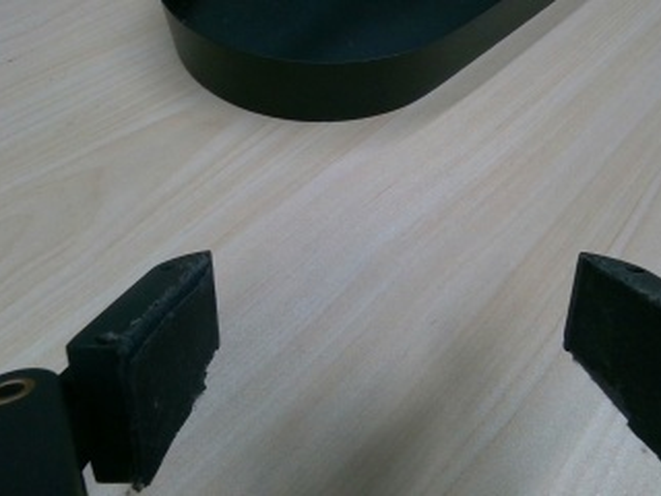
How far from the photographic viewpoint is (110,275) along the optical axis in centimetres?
16.5

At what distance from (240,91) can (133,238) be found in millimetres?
80

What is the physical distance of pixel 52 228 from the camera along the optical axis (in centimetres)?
17.6

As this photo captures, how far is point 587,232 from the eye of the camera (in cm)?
17.1

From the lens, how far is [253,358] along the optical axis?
0.148m

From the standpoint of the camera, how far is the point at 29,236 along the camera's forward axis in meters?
0.174

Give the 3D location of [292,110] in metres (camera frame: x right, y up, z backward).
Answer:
(-0.017, 0.061, -0.201)

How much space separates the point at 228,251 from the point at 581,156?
0.513 feet

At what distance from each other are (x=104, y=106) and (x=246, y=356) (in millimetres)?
140

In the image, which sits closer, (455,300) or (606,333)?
(606,333)

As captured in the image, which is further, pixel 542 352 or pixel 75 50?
pixel 75 50

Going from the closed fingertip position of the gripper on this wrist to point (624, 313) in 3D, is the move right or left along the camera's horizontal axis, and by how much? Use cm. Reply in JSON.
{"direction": "right", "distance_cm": 3.9}

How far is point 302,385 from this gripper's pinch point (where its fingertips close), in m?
0.053

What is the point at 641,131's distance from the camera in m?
0.199

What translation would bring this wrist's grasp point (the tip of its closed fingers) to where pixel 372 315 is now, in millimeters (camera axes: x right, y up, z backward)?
(-1, -16, -42)

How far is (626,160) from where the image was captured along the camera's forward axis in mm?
190

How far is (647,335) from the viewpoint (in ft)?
0.243

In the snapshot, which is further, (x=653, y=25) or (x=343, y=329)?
(x=653, y=25)

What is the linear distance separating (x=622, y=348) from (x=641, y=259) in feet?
0.352

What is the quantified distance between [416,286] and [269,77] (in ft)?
0.349

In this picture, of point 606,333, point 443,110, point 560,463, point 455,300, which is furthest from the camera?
point 443,110

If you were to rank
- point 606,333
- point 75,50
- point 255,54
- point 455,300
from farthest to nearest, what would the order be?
point 75,50 > point 255,54 > point 455,300 > point 606,333

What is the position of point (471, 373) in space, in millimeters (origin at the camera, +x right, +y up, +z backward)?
(46, -41, -144)

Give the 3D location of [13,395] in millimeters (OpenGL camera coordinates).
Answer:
(-43, -20, -63)

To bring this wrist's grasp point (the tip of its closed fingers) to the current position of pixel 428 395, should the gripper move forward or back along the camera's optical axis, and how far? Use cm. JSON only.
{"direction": "forward", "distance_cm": 2.8}

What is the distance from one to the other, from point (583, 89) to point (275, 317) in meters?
0.186

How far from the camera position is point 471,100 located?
211mm
